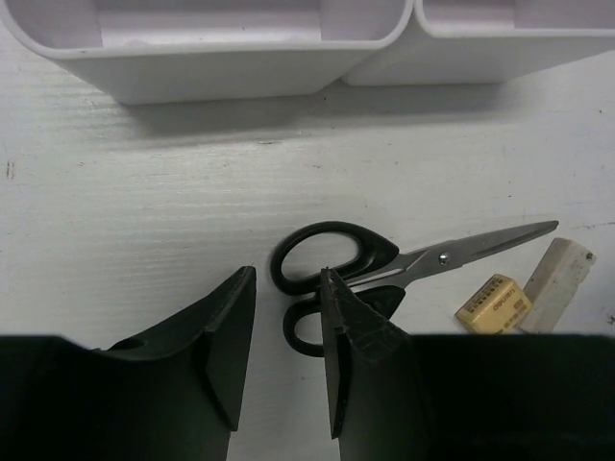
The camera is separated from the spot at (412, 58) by 122 millimetres.
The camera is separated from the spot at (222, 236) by 167 millimetres.
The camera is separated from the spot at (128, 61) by 92 millimetres.
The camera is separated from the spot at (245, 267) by 145 millimetres.
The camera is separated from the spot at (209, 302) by 105 millimetres.
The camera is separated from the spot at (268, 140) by 165 millimetres.
